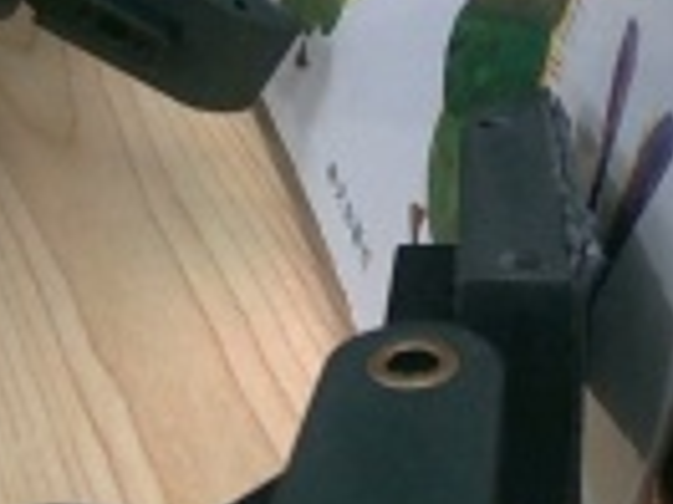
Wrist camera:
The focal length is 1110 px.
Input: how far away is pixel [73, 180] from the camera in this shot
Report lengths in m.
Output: 0.231 meters
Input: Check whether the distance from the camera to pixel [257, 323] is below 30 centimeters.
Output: Yes
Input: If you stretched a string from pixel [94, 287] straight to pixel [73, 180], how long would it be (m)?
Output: 0.030 meters
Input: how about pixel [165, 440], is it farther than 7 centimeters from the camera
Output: Yes
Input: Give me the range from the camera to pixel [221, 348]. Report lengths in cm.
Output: 19.4 centimeters
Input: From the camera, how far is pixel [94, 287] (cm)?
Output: 21.0 centimeters
